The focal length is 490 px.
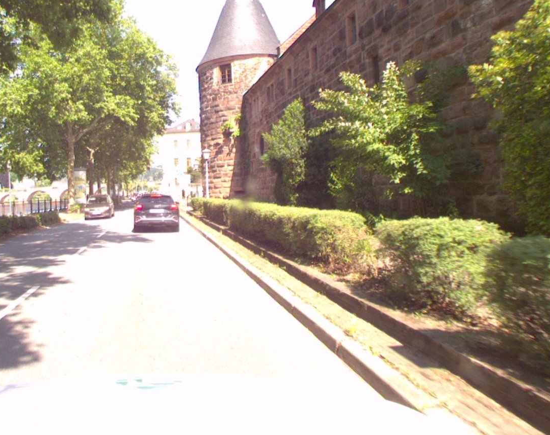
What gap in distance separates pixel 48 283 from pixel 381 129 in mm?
9071

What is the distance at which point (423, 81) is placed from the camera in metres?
15.6

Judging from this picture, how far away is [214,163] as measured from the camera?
1557 inches

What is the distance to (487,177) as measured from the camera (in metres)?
13.4

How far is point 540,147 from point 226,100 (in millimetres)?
31759

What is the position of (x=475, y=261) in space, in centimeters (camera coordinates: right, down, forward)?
(143, 31, 423)

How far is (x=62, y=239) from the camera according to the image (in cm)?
1597

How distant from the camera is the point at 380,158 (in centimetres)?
1407

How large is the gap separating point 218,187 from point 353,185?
23989 millimetres

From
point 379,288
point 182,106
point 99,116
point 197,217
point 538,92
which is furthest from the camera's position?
point 182,106

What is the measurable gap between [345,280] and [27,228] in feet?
60.8

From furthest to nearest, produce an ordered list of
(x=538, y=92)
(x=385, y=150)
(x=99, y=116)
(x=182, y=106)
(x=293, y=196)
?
(x=182, y=106) > (x=99, y=116) > (x=293, y=196) > (x=385, y=150) > (x=538, y=92)

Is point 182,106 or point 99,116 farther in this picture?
point 182,106

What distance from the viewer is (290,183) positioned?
22311 millimetres

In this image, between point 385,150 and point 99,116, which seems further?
point 99,116

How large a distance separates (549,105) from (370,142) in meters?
5.11

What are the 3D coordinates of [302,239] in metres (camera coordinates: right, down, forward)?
(0.37, 0.34, 8.41)

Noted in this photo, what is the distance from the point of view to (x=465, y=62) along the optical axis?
12.4 metres

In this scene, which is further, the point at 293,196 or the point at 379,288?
the point at 293,196

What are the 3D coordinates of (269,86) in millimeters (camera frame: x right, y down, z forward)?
(-511, -8314, 32131)

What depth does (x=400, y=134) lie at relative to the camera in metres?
13.7

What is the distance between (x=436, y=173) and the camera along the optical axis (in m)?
13.2

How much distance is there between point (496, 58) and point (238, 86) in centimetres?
3004
